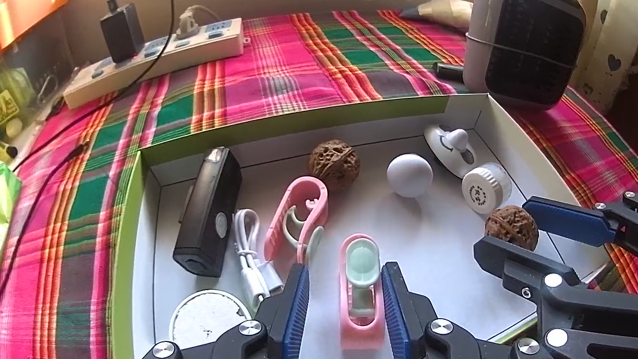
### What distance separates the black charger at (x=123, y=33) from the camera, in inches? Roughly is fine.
approx. 9 in

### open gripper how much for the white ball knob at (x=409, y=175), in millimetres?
approx. 25 mm

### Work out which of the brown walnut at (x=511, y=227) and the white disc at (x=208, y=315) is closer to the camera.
the white disc

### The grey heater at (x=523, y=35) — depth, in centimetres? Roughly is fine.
approx. 18 cm

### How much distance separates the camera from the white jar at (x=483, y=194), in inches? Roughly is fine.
approx. 6 in

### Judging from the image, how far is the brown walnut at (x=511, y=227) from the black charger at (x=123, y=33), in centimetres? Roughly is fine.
approx. 40 cm

